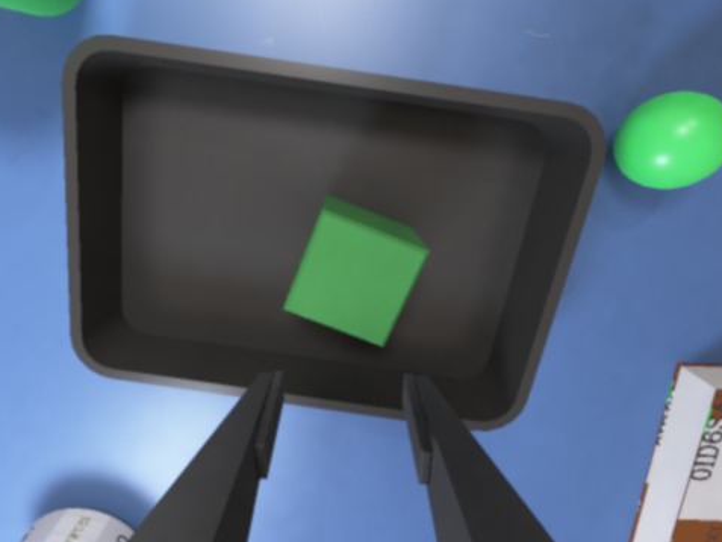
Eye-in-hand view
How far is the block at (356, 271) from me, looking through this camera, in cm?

16.6

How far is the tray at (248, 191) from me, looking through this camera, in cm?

19.8

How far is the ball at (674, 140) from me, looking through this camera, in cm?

16.9

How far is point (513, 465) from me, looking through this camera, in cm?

26.2

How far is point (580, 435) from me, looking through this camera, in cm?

25.7

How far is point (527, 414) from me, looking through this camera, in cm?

25.0

